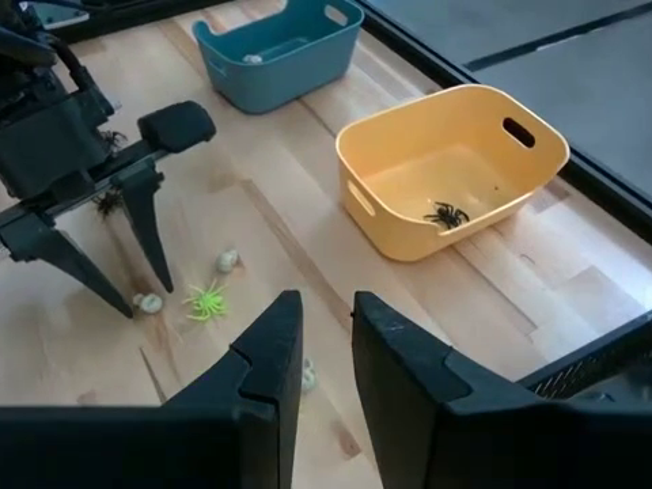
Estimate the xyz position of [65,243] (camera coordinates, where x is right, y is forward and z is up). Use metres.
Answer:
(-0.152, 0.246, 0.000)

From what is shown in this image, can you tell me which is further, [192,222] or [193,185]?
[193,185]

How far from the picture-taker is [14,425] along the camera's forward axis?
0.03m

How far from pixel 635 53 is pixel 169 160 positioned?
2.49m

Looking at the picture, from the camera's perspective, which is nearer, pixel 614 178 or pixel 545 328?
pixel 545 328

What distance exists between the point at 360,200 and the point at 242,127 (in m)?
0.16

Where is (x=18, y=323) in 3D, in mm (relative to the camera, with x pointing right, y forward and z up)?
(-204, 277, -53)

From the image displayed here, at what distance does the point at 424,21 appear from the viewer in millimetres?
2220

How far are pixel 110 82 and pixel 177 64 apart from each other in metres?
0.07

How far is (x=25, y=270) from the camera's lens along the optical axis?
0.30 meters

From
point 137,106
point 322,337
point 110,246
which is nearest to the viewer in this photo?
point 322,337

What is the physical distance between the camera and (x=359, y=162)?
34.7 centimetres

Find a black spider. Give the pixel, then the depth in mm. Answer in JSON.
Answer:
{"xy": [447, 215], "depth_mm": 348}

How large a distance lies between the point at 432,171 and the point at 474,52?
6.466 ft

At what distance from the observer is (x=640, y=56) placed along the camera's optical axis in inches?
83.32

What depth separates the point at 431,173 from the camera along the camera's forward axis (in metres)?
0.38

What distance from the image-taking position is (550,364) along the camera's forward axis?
228 mm

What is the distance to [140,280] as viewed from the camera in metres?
0.30
